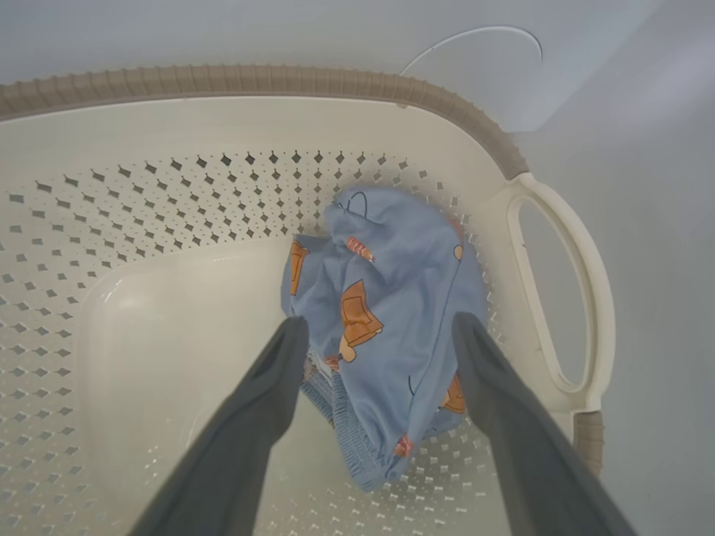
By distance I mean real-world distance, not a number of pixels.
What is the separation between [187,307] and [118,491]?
4.71 inches

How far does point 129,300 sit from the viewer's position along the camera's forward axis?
26.2 cm

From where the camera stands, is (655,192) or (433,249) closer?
(433,249)

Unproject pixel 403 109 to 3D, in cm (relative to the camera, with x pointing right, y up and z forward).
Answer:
(2.2, 7.4, 16.5)

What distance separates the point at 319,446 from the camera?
252 mm

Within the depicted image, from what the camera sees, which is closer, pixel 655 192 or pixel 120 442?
pixel 120 442

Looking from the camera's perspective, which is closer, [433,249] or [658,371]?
[433,249]

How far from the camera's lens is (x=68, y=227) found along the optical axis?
19.6 cm

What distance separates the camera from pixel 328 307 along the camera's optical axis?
20.6 centimetres

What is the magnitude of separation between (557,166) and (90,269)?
0.382m

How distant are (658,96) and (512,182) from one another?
1.254ft

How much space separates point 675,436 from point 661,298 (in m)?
0.118

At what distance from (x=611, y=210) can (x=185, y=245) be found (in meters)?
0.368

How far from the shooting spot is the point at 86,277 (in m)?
0.229

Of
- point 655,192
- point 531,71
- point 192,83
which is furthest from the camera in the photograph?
point 655,192

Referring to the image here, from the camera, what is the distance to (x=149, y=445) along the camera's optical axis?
9.77 inches

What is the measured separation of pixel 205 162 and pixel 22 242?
97mm

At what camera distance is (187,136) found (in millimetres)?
171

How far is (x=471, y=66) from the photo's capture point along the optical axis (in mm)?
201

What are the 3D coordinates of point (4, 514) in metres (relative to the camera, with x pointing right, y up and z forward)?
(-0.165, -0.115, 0.173)

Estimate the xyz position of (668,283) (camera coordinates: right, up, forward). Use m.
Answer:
(0.291, -0.015, 0.306)

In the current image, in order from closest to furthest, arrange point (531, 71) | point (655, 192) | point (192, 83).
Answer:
1. point (192, 83)
2. point (531, 71)
3. point (655, 192)

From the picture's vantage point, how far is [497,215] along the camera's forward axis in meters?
0.177
